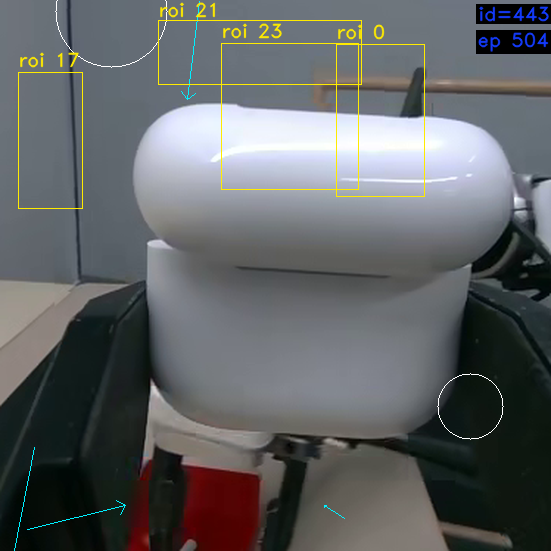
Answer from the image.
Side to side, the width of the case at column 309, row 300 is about 0.048 m.
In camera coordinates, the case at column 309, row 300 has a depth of 0.083 m.
